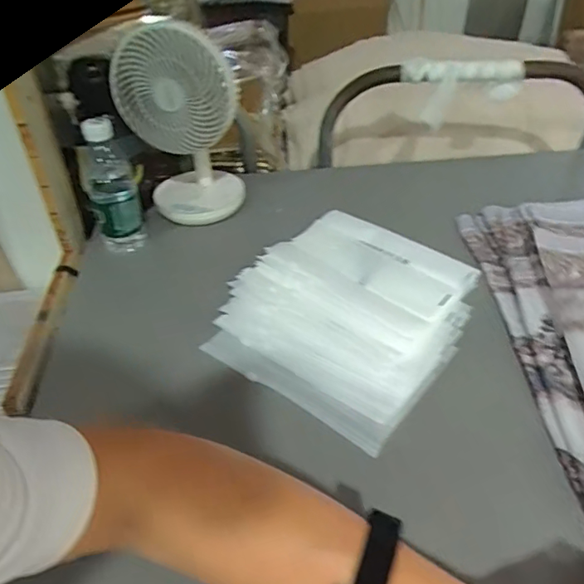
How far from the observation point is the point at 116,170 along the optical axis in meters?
0.66

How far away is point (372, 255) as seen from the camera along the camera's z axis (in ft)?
2.22

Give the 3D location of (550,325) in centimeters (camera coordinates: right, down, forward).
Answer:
(28.0, 3.6, 56.3)

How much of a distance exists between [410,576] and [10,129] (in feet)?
2.02

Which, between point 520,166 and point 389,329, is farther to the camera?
point 520,166

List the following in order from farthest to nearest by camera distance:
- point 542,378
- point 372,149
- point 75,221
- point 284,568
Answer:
point 372,149, point 75,221, point 542,378, point 284,568

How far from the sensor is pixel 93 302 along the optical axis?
66.5 centimetres

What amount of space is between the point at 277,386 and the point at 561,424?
26.8 centimetres

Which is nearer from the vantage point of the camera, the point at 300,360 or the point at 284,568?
the point at 284,568

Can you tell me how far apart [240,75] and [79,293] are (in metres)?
0.64

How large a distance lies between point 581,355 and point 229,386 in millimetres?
357

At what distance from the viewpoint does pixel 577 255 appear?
24.22 inches

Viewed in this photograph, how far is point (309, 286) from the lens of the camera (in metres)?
0.63

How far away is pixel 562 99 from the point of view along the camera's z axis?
43.06 inches

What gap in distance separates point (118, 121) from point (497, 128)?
805 millimetres

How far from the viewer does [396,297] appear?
61.6 cm

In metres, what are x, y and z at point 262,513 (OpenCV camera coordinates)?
(-0.017, 0.126, 0.295)

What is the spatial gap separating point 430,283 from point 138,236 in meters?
0.40

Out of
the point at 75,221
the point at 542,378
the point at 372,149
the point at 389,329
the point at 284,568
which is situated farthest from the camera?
the point at 372,149

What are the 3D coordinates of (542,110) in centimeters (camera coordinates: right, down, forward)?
(53.3, -38.5, 110.5)

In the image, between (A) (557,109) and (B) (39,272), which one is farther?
(A) (557,109)

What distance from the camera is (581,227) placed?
675 mm

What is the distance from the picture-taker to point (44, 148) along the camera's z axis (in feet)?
2.30
